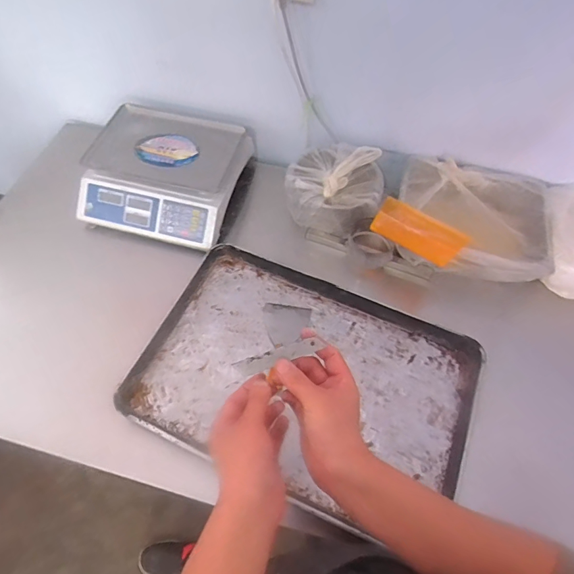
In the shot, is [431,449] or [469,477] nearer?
[431,449]

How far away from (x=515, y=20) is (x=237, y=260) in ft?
2.615

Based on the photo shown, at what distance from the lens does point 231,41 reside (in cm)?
112.8

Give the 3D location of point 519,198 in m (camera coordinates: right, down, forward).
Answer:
(0.514, -0.195, 0.890)

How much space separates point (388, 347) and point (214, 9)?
0.998m

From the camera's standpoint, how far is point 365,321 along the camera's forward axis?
85.4cm

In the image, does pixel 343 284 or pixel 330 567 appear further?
pixel 343 284

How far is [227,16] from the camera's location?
42.68 inches

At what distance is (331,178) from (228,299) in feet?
1.144

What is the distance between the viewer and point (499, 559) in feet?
1.171

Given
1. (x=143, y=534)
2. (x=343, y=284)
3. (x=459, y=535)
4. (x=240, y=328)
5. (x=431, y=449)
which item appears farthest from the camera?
(x=143, y=534)

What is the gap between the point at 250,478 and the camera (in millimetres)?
370

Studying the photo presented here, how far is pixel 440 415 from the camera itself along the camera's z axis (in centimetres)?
75.5

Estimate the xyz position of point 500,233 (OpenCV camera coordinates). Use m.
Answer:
(0.466, -0.117, 0.879)

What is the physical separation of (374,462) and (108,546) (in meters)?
1.370

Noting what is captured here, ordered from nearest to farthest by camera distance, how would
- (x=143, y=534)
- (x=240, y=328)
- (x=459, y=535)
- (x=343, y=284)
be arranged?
(x=459, y=535) < (x=240, y=328) < (x=343, y=284) < (x=143, y=534)

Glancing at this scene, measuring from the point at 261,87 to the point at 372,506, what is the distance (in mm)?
1148

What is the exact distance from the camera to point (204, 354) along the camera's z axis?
0.796 meters

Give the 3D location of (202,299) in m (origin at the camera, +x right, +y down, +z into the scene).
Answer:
(-0.182, 0.026, 0.868)

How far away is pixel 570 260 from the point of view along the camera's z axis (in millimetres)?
820

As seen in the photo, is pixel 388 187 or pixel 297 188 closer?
pixel 297 188

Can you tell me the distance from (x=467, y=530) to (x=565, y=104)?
91.4 centimetres

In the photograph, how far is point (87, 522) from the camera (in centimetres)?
136.8
